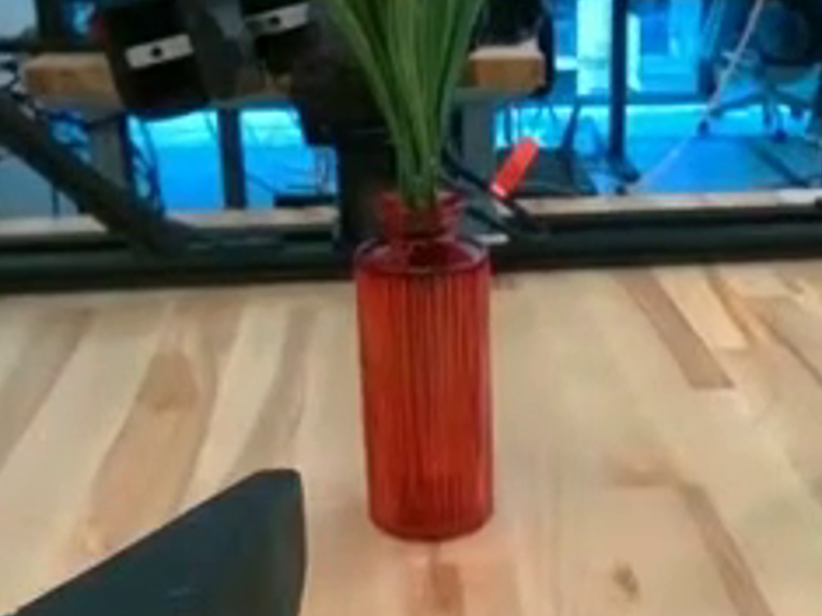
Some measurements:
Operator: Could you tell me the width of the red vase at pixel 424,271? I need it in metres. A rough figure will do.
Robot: 0.05m
